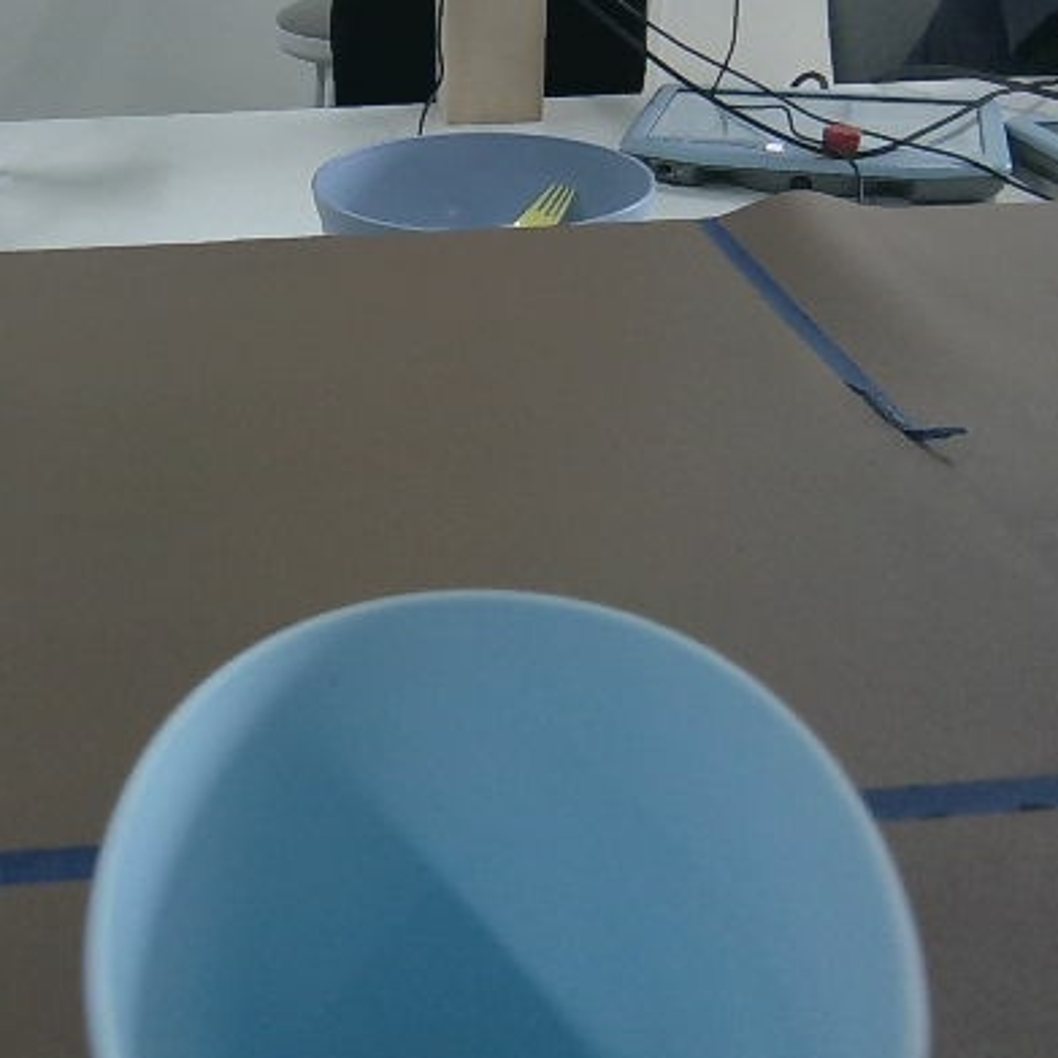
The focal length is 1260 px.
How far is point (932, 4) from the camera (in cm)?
162.9
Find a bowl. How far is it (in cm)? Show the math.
Location: (472, 177)
Endpoints: (315, 189), (650, 171)
Span in the image = √((650 - 315)² + (189 - 171)²) = 335 px
Real span ≈ 19.4 cm
Distance = focal length × real span / span in the image = 1260 × 19.4 / 335 = 73.0 cm
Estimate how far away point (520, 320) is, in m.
0.527
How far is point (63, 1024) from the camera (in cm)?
24.0
